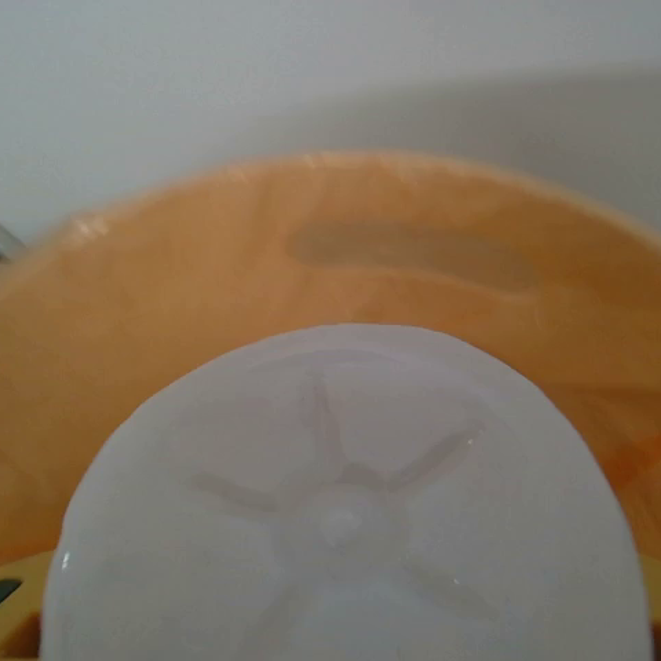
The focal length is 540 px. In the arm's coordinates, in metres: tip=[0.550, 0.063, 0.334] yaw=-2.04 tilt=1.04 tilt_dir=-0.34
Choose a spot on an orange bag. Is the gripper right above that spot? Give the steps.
Orange bag: at (428, 248)
Spot straight below the gripper: (346, 522)
Gap right in the picture ≈ 0.018 m
Gap up in the picture ≈ 0.098 m
Picture right, in the arm's axes = (cos(yaw), sin(yaw)) = (cos(-2.04), sin(-2.04)) = (-0.452, -0.892)
Picture up, in the arm's axes = (-sin(yaw), cos(yaw)) = (0.892, -0.452)
Move = gap right × picture right + gap up × picture up = 0.018 × (-0.452, -0.892) + 0.098 × (0.892, -0.452) = (0.079, -0.060) m
New position = tip + move = (0.550, 0.063) + (0.079, -0.060) = (0.629, 0.003) m
Distance to move = √(0.079² + (-0.060)²) = 0.099 m
Lined up (within 0.02 m)? 0.099 ≥ 0.02, so no
